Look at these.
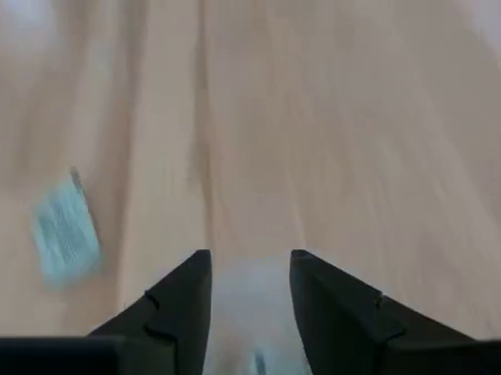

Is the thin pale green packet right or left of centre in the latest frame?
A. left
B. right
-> A. left
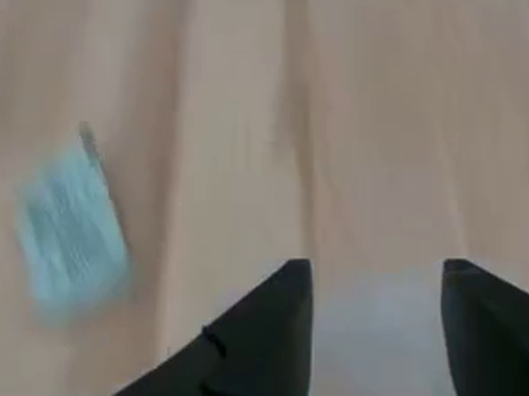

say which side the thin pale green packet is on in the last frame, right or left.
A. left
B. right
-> A. left
